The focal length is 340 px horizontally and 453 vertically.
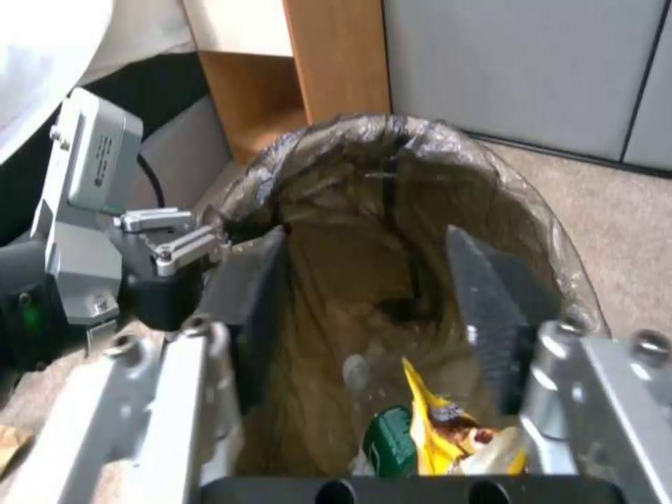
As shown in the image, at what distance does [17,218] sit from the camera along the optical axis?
2.325 ft

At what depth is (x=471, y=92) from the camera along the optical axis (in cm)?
86.7

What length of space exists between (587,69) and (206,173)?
3.188ft

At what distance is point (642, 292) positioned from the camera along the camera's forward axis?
54.5 cm

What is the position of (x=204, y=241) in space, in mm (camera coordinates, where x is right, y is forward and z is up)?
(-87, 225, 3)

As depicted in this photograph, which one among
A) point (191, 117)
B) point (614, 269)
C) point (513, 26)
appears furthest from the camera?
point (191, 117)

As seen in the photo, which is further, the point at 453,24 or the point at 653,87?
the point at 453,24

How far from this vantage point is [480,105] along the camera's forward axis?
0.870m

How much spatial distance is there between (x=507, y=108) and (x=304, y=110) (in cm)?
59.3

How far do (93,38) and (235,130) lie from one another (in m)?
0.410

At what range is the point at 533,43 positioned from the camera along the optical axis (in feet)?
2.377

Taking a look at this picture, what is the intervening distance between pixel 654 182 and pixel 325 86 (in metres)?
0.701

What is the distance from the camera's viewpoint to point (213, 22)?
30.81 inches

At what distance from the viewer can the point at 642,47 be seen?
0.624 meters

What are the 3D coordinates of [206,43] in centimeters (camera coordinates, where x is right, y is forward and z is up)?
(-32.3, 84.5, 38.2)

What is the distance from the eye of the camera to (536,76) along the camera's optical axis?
0.756 metres

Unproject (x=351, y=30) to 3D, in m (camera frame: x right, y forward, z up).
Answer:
(0.038, 0.819, 0.394)

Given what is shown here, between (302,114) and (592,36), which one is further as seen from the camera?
(302,114)

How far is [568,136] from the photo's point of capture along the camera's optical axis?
30.73 inches

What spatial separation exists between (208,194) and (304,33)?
1.621ft

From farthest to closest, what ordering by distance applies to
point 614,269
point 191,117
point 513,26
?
point 191,117 → point 513,26 → point 614,269

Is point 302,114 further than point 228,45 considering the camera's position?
Yes

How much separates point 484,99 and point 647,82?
12.20 inches
